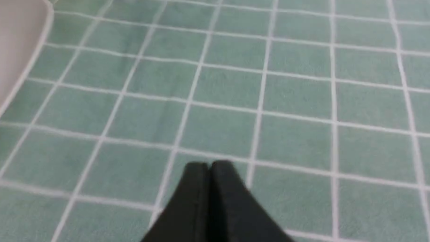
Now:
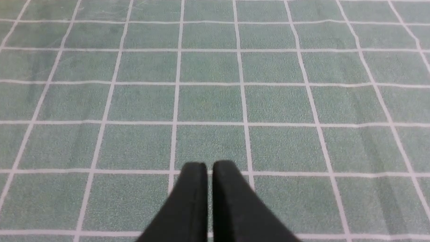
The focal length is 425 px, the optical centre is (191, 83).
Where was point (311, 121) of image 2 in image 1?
[407, 128]
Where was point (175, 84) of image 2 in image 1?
[262, 72]
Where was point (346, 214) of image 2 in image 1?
out of view
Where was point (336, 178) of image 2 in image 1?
[426, 192]
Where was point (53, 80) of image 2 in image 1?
[144, 55]
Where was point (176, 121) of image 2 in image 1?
[261, 110]
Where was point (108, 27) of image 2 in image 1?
[200, 8]
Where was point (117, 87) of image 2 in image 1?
[204, 69]
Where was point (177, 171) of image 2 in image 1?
[257, 162]
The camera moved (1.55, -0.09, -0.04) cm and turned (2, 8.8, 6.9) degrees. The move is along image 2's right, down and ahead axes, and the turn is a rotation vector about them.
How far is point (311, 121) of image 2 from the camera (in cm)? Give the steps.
In image 1: (407, 128)
Lens distortion: small
Without the rotation = (407, 128) rotated by (-2, -8.8, -6.9) degrees = (335, 119)
Disparity in x = 335 - 311 = 24 px
Pixels from centre = 335 - 191 = 144 px
Depth = (focal length × move right - pixels from centre × move ahead) / disparity = (425 × 1.55 - 144 × (-0.04)) / 24 = (658.75 - (-5.76)) / 24 = 664.51 / 24 = 27.7 cm
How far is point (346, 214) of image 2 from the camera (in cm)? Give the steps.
In image 1: out of view, so can't triangulate
Estimated depth ≈ 23.5 cm
